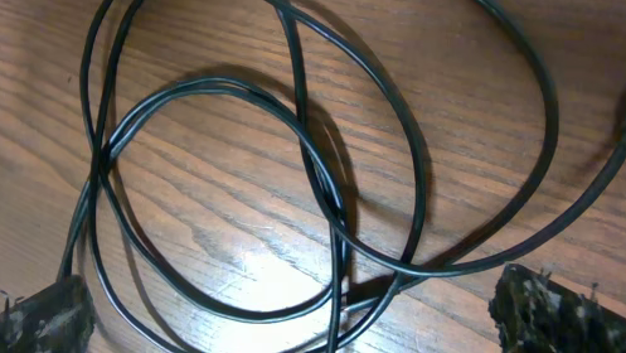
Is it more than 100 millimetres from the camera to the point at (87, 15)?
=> Yes
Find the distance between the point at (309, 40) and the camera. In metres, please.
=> 0.204 metres
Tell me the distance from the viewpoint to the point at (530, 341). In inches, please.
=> 3.2 inches
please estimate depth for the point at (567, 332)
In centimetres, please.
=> 7.3 centimetres
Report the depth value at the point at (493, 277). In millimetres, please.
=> 189 millimetres
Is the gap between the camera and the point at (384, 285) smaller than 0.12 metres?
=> No
